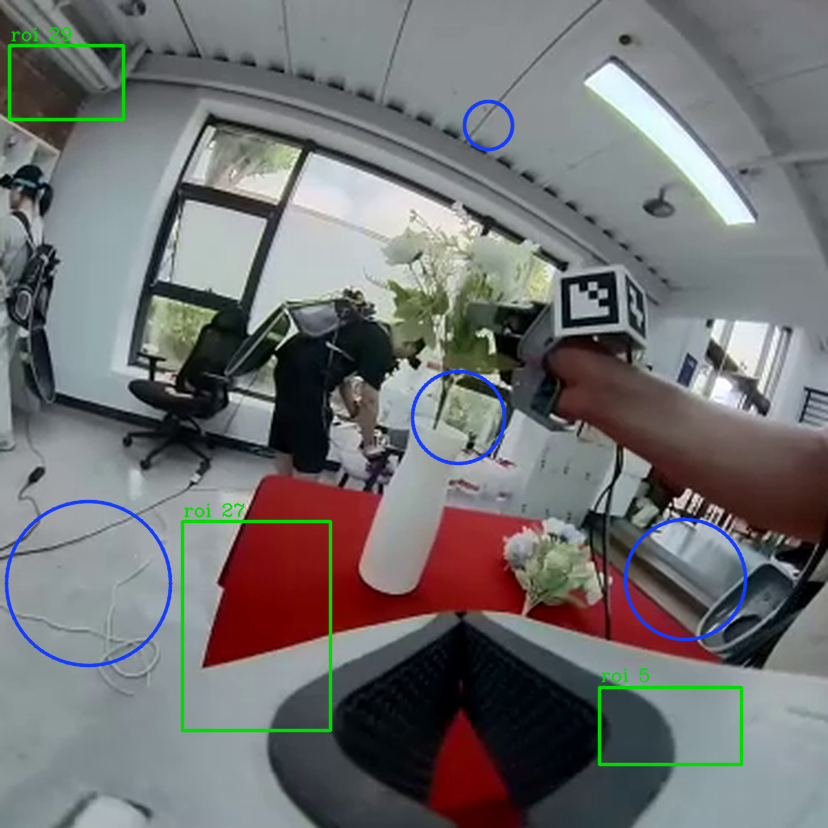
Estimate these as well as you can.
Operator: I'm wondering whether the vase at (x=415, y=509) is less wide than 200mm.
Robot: Yes
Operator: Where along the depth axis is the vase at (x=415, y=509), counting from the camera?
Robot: 415mm
